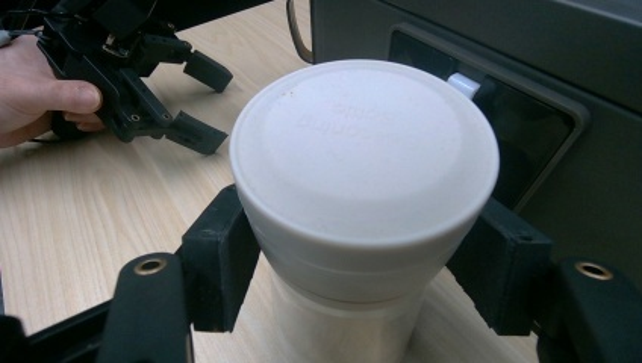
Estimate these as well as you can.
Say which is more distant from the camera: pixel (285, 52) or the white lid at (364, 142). pixel (285, 52)
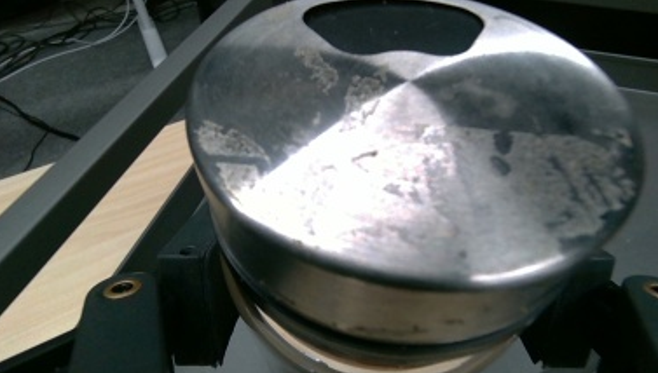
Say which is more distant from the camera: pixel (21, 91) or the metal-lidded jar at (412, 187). pixel (21, 91)
